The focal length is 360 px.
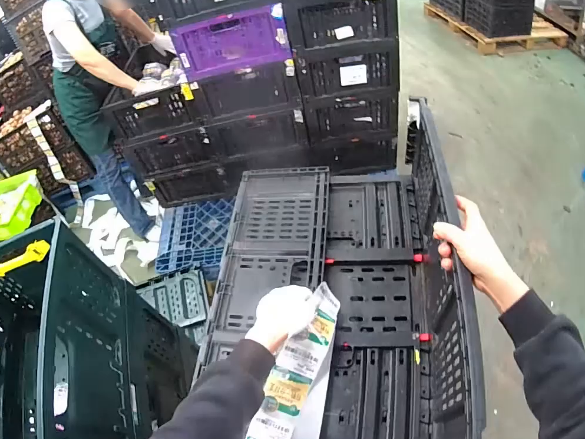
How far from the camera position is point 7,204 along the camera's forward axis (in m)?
1.751

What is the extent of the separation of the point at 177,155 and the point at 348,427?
1.284 metres

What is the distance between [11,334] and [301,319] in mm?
749

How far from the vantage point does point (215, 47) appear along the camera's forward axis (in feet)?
3.669

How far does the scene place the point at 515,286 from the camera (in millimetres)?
346

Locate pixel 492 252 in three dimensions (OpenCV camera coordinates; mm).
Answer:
(236, 39, 380)

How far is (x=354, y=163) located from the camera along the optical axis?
1.541m

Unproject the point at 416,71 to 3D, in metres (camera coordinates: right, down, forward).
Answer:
(0.821, -0.957, 2.117)

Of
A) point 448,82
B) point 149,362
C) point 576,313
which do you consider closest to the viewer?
point 149,362

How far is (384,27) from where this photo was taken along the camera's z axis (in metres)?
1.065

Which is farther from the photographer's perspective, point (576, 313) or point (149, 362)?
point (576, 313)

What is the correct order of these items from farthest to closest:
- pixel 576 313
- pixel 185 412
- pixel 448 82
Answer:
pixel 448 82, pixel 576 313, pixel 185 412

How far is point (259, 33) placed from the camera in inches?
43.15

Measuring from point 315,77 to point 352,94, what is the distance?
6.36 inches

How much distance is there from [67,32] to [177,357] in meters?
1.132

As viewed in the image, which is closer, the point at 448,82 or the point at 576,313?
the point at 576,313

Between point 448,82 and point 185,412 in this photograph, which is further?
point 448,82

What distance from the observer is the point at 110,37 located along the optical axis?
1201 mm

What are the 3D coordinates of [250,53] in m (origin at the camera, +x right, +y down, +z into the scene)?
(-0.137, -0.568, 1.143)

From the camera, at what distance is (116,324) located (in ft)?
2.068

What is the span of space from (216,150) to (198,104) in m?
0.236

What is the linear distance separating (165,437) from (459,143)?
1.915 metres

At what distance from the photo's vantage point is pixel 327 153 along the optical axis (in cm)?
151.7
